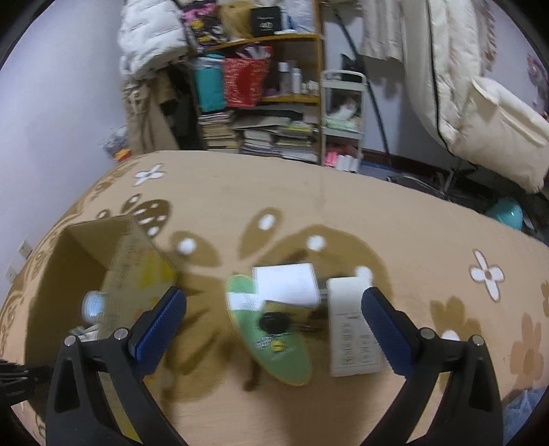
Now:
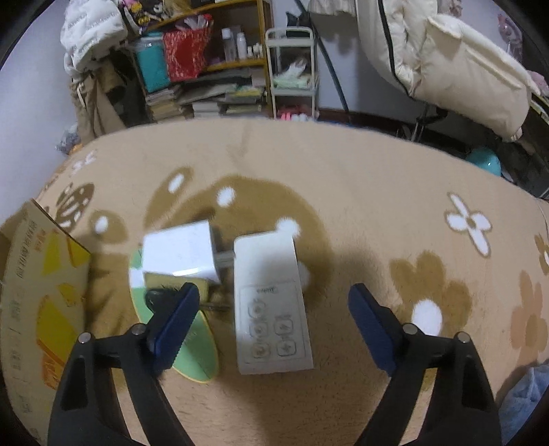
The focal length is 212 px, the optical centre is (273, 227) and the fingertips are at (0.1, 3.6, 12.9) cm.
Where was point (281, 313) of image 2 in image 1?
[363, 333]
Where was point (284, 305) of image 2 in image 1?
[365, 328]
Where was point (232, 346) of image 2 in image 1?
[323, 356]
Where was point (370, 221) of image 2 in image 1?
[419, 272]
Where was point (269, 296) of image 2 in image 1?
[355, 321]
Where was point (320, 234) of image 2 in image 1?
[386, 280]
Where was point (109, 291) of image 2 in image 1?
[202, 308]
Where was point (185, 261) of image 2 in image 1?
[295, 293]
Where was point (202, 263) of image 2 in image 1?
[309, 296]
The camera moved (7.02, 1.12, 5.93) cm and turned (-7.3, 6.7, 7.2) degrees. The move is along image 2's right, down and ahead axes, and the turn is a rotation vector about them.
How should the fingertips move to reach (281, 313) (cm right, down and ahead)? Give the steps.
Match in image 1: (363, 333)
Lens distortion: too large to triangulate
Estimated depth: about 13.3 cm
Right of the camera: about 0.5 cm
Down from the camera: about 5.7 cm
Offset = (right, down, depth) - fingertips = (0.5, 5.7, 13.3) - (0.1, 3.6, 12.9) = (0.4, 2.1, 0.4) cm
Would closing now pinch that exact spot? no
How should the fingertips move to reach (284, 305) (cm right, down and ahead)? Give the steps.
Match in image 1: (365, 328)
Lens distortion: too large to triangulate
Estimated depth: about 13.6 cm
Right of the camera: about 0.8 cm
Down from the camera: about 5.2 cm
Offset = (right, down, depth) - fingertips = (0.8, 5.2, 13.6) - (0.1, 3.6, 12.9) = (0.7, 1.6, 0.7) cm
Would closing now pinch that exact spot? maybe
